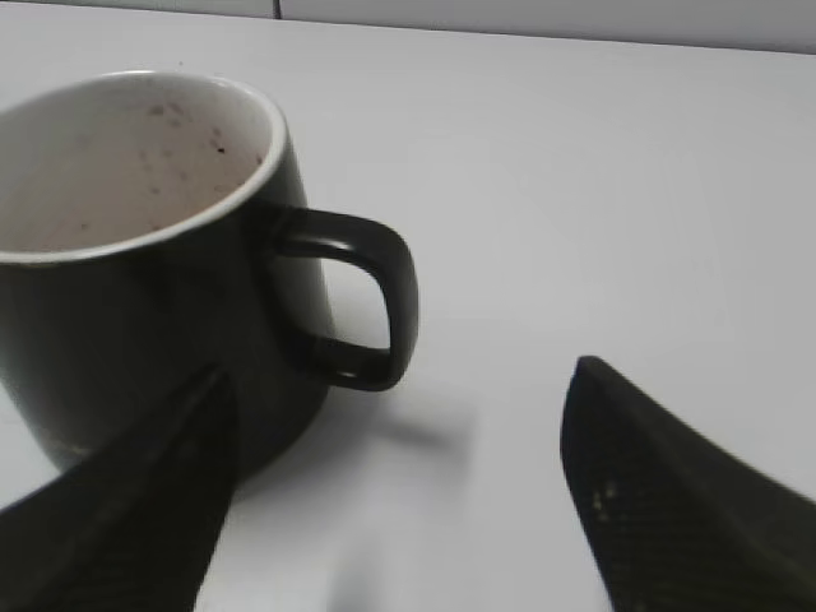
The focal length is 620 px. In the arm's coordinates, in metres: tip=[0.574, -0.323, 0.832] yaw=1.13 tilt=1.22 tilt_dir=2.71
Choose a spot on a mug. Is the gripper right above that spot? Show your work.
Mug: at (162, 242)
Where the gripper would land: (412, 549)
Gap right in the image ~ -0.046 m
Gap up in the image ~ 0.025 m
Image right, in the arm's axes = (cos(yaw), sin(yaw)) = (cos(1.13), sin(1.13)) = (0.427, 0.904)
Image up, in the arm's axes = (-sin(yaw), cos(yaw)) = (-0.904, 0.427)
Move = gap right * image right + gap up * image up = -0.046 * (0.427, 0.904) + 0.025 * (-0.904, 0.427) = (-0.042, -0.031) m
New position = tip + move = (0.574, -0.323) + (-0.042, -0.031) = (0.532, -0.354) m
Length of the move = sqrt((-0.042)**2 + (-0.031)**2) = 0.052 m
Lined up (within 0.02 m)? 0.052 >= 0.02, so no
